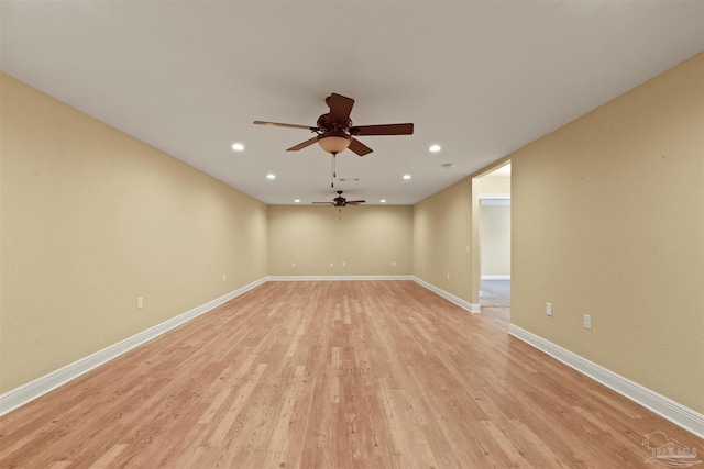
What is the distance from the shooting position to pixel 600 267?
250cm

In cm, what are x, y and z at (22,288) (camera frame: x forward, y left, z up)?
(211, 259, -42)

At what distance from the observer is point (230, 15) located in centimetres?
148

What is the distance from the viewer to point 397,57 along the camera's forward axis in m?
1.81

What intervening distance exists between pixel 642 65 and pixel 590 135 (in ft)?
2.62

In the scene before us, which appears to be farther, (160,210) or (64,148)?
(160,210)

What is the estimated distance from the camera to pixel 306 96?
89.6 inches

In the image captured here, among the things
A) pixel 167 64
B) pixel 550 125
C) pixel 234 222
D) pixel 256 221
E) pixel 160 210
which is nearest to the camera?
pixel 167 64

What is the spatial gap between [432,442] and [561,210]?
8.89 feet

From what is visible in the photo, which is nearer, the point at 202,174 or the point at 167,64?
the point at 167,64

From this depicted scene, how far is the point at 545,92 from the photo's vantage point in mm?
2234

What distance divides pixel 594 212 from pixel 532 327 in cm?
159

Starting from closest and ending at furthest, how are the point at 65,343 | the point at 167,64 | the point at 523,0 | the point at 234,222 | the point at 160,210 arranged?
the point at 523,0, the point at 167,64, the point at 65,343, the point at 160,210, the point at 234,222

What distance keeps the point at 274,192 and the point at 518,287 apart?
559 centimetres

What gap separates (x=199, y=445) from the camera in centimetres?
166

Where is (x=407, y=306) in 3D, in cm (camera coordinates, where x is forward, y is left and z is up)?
(533, -110, -144)

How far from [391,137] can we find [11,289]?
3643 millimetres

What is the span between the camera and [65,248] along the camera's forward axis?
2438 mm

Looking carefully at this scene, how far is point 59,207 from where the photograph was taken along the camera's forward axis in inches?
93.9

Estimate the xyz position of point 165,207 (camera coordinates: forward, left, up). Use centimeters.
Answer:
(382, 265, 39)

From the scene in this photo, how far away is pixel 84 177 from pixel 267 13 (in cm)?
253

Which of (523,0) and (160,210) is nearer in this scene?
(523,0)

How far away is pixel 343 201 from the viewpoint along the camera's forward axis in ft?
20.6
